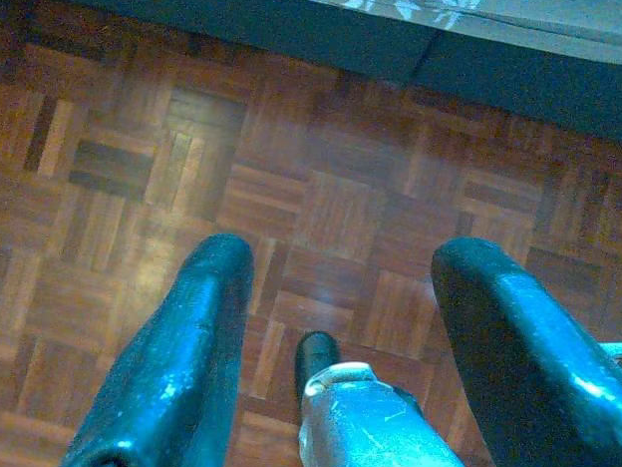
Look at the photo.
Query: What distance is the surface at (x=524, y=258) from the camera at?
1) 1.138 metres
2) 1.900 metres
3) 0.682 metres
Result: 3
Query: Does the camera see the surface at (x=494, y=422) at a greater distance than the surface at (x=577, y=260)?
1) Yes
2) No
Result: 2
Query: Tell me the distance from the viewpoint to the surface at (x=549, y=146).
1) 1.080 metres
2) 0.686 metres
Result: 2
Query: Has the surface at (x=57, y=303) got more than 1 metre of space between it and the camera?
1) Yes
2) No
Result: 2
